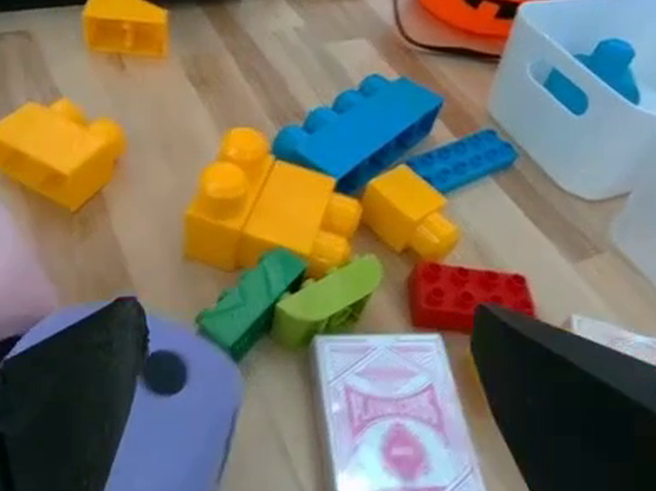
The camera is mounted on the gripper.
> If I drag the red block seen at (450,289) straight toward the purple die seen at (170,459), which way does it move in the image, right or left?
left
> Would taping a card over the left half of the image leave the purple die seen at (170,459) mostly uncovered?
no
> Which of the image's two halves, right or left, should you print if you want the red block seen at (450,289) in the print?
right
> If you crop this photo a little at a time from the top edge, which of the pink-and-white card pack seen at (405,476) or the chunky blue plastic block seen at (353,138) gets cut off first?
the chunky blue plastic block
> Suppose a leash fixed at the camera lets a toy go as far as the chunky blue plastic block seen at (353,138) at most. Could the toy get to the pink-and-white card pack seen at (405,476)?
yes
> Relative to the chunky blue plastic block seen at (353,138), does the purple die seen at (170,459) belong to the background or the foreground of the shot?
the foreground
